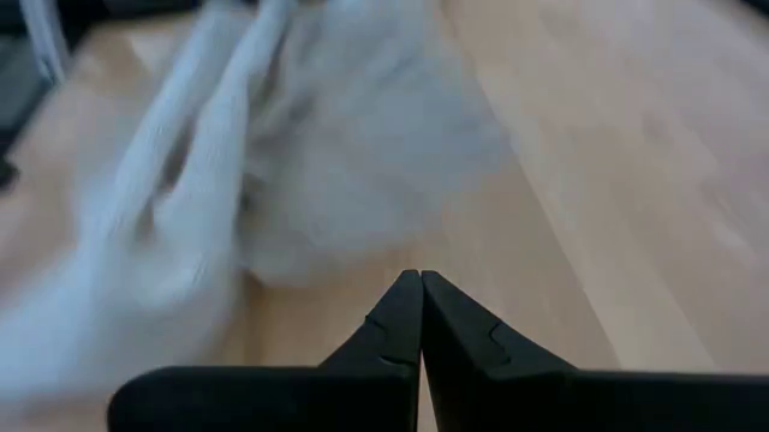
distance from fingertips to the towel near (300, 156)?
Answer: 22.5 centimeters
